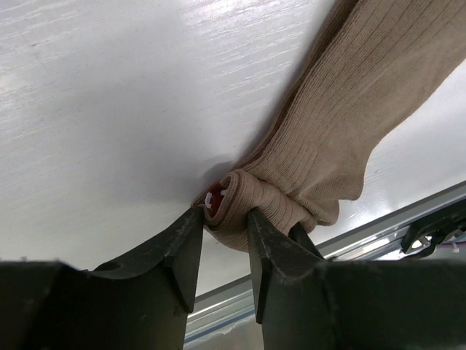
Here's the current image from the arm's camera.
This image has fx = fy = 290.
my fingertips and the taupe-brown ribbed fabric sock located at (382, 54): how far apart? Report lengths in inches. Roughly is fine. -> 4 in
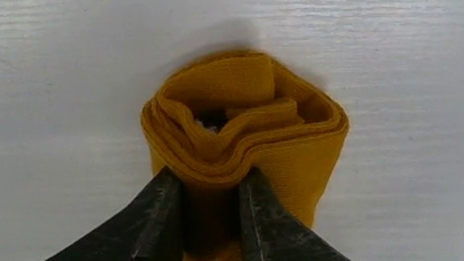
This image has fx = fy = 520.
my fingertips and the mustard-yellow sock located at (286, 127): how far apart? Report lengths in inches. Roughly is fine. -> 1 in
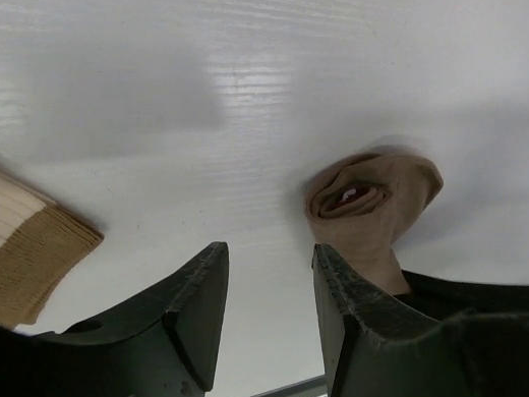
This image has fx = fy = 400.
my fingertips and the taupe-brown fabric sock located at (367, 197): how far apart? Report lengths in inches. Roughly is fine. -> 4 in
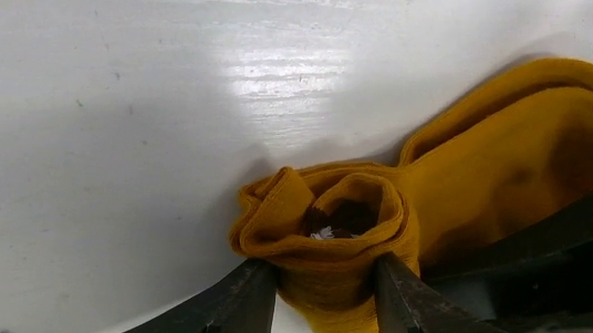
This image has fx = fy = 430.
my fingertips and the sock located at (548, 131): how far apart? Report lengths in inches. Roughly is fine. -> 4 in
